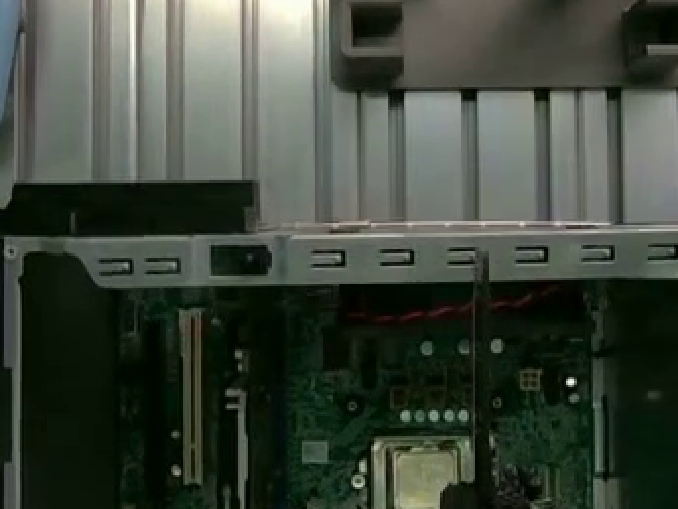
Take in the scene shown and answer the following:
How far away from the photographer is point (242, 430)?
1.170ft

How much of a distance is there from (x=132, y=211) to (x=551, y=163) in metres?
0.230

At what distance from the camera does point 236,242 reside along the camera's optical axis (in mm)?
266

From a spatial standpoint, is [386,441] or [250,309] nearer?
[250,309]

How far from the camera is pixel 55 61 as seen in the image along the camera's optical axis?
442mm

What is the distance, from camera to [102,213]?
0.291m

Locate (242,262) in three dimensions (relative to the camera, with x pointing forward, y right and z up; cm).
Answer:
(26.6, -3.0, -0.2)

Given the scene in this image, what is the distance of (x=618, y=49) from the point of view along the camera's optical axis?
0.413 m

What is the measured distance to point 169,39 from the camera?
437mm

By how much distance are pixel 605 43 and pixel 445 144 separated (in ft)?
0.336

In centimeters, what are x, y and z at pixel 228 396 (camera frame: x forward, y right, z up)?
(36.5, -4.7, -6.1)

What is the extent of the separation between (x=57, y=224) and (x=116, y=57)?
0.182 m

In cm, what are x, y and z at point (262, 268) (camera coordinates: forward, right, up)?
(26.5, -2.4, -0.4)

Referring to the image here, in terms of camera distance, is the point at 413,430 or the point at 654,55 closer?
the point at 654,55

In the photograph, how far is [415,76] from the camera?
0.423 m

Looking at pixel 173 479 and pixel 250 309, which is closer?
pixel 250 309

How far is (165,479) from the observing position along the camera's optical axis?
42.7cm

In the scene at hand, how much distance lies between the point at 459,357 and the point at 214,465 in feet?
0.442

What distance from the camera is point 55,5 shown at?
0.441 metres

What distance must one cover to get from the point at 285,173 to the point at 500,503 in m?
0.303

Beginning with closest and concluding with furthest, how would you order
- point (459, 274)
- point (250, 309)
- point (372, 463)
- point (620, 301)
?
1. point (459, 274)
2. point (250, 309)
3. point (620, 301)
4. point (372, 463)

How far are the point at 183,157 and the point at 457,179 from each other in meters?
0.147

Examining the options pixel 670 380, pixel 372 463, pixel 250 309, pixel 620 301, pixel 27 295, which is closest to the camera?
pixel 27 295
